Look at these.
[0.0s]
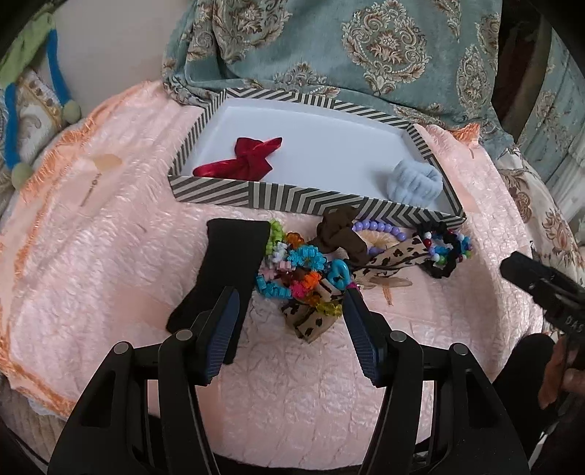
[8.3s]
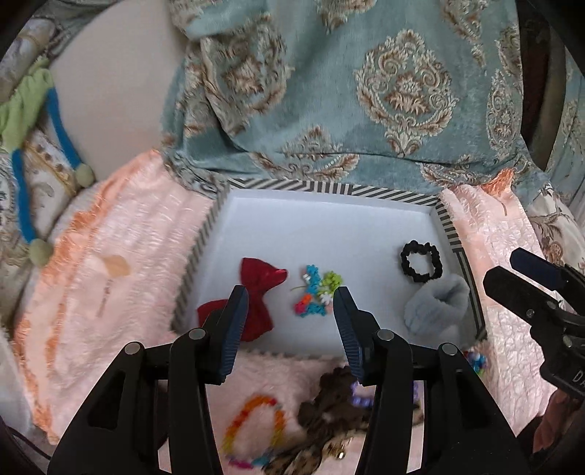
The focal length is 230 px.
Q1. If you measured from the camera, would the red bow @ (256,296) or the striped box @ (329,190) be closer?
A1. the red bow

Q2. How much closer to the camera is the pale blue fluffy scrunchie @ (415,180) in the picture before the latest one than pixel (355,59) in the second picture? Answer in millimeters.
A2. 74 mm

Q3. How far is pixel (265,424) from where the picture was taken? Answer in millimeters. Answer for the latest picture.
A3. roughly 151 mm

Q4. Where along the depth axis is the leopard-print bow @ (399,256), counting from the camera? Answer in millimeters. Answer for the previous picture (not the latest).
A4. roughly 164 mm

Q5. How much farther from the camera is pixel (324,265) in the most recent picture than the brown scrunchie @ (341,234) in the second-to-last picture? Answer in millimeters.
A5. 96 mm

